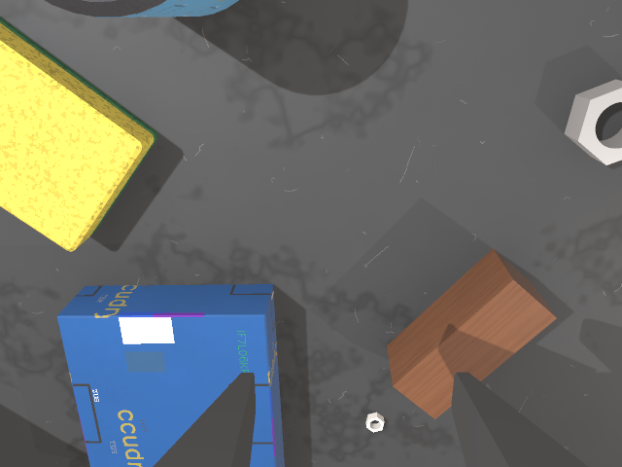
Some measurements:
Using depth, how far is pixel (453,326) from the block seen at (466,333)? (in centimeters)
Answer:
0.7cm
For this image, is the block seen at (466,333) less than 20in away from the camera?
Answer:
yes
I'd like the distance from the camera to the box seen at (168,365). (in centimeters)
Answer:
28.8cm
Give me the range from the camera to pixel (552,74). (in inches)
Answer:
10.3in
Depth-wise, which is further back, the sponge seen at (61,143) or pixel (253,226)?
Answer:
pixel (253,226)
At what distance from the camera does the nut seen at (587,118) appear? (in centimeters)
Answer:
25.2cm
